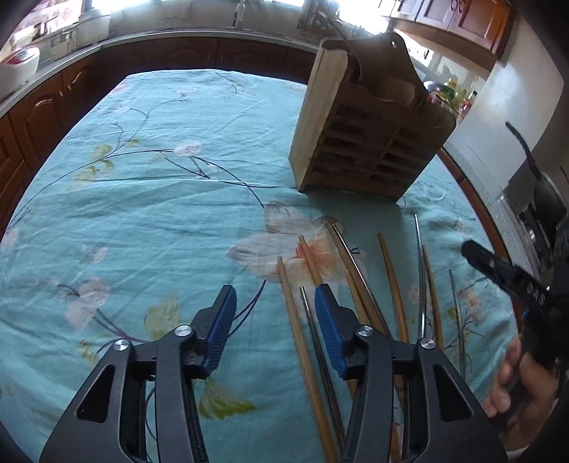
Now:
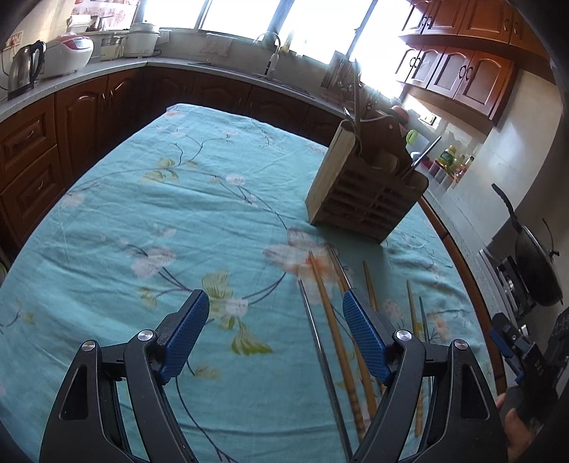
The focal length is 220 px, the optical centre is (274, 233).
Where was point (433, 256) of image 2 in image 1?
[455, 208]
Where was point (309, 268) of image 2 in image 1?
[301, 265]
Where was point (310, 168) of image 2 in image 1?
[292, 112]
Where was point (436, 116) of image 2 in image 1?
[429, 50]
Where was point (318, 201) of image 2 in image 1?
[305, 156]
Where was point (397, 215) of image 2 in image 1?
[417, 165]
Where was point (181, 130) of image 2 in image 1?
[126, 104]
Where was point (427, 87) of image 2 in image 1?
[416, 20]
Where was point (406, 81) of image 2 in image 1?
[391, 15]
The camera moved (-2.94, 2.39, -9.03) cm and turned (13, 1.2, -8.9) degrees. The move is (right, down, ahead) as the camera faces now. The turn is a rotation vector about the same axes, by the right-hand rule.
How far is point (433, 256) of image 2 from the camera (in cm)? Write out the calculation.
Same point in image 1: (455, 208)
Lens distortion: too large to triangulate
Depth by eye: about 39.4 cm
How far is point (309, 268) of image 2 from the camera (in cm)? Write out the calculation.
Same point in image 1: (301, 265)
Lens distortion: small
With the camera's turn undone = (301, 265) rotated by (-13, -1.2, 8.9) degrees = (288, 322)
Parallax in y = 322 - 268 = 54 px
Pixels from centre = 322 - 233 = 89 px
Depth = (focal length * move down - pixels from centre * move ahead) / parallax = (220 * 2.39 - 89 * (-9.03)) / 54 = (525.8 - (-803.67)) / 54 = 1329.47 / 54 = 24.6 cm
